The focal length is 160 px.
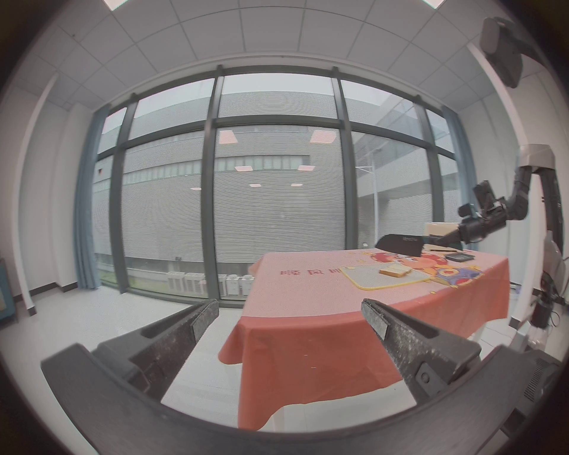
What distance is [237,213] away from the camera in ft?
5.179

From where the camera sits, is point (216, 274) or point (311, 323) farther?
point (216, 274)

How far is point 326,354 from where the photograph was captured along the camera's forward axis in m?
0.219

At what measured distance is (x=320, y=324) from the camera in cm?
22.8

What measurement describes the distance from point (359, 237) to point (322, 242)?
41.8 cm

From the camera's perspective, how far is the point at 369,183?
62.69 inches

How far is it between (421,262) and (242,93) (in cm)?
226.3

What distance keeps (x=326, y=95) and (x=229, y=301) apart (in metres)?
2.670

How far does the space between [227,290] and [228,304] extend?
16.0cm

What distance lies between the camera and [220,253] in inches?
62.49

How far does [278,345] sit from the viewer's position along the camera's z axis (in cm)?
21.9

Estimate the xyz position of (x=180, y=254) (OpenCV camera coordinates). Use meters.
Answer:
(-1.159, 0.320, 1.532)

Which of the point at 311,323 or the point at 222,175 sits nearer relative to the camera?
the point at 311,323

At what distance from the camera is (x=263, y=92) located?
4.871ft

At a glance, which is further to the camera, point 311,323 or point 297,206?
point 297,206

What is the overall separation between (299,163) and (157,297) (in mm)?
2278

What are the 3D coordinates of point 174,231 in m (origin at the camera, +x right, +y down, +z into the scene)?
(-1.219, 0.060, 1.520)

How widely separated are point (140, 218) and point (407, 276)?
2434 mm

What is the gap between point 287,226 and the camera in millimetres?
1608

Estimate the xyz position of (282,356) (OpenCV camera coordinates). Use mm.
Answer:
(-2, 226, 218)

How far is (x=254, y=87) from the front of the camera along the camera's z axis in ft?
4.838
